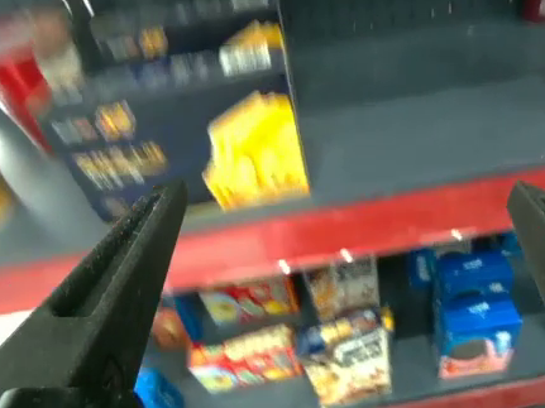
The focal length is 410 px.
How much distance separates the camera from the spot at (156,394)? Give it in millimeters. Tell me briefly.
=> Seen from the camera, the spot at (156,394) lies at a depth of 580 mm.
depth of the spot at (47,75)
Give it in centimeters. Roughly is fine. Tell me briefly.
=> Measured from the camera, the spot at (47,75) is 40 cm away.
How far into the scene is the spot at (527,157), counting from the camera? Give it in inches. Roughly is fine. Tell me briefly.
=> The spot at (527,157) appears at a camera distance of 12 in.
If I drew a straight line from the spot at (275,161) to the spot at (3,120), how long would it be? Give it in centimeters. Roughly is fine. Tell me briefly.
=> The real-world distance between the spot at (275,161) and the spot at (3,120) is approximately 40 cm.
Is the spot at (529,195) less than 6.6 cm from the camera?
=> no
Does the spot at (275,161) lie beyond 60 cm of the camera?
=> no
